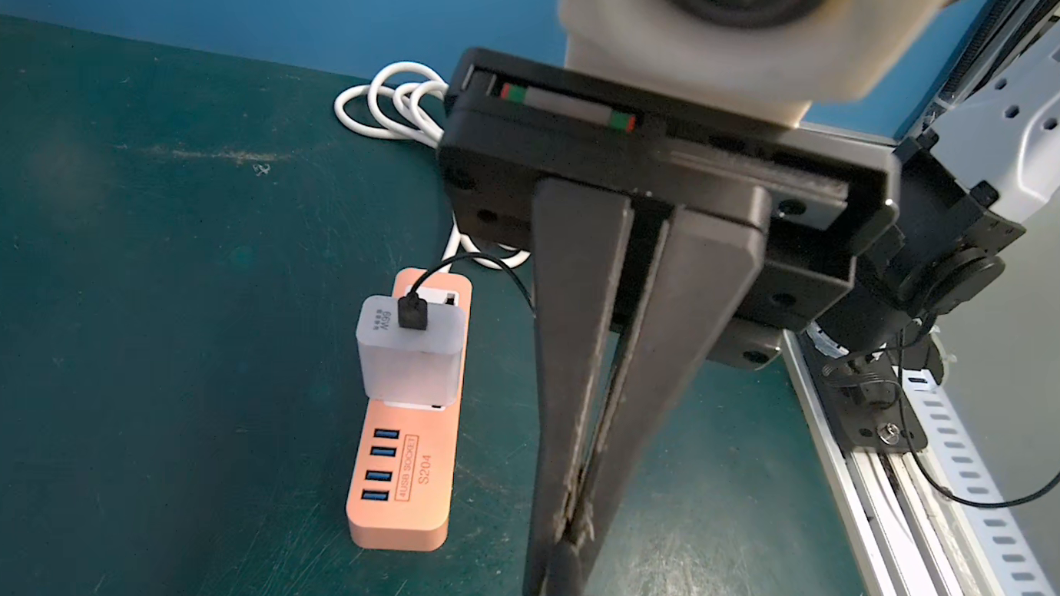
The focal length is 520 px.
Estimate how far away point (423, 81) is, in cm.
48.9
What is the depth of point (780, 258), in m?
0.119
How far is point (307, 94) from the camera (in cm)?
44.6
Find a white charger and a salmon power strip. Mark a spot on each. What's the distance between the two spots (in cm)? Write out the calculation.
White charger: at (410, 352), depth ≈ 24.9 cm
Salmon power strip: at (399, 458), depth ≈ 26.4 cm
Offset in the image plane ≈ 5.3 cm
Depth offset = 26.4 - 24.9 = 1.5 cm
Distance = √(offset in the image plane² + depth offset²) = √(5.3² + 1.5²) = 5.5 cm
